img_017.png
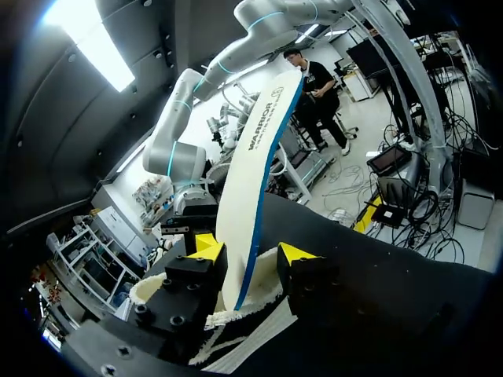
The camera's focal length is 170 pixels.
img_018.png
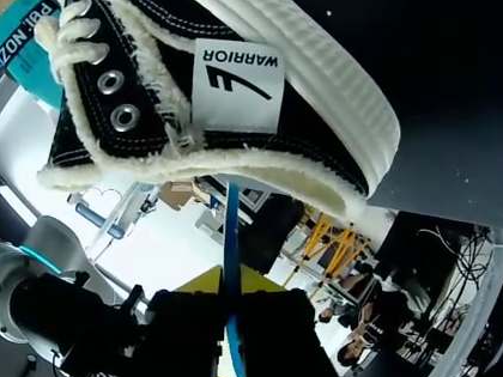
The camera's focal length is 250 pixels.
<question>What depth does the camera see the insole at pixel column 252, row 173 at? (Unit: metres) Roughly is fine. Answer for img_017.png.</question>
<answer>0.12</answer>
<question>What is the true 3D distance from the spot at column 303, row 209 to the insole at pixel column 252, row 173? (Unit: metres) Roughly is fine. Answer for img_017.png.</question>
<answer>0.19</answer>
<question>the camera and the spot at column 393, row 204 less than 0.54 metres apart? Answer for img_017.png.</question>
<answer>no</answer>
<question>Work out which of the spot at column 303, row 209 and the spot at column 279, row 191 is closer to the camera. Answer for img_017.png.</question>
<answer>spot at column 303, row 209</answer>
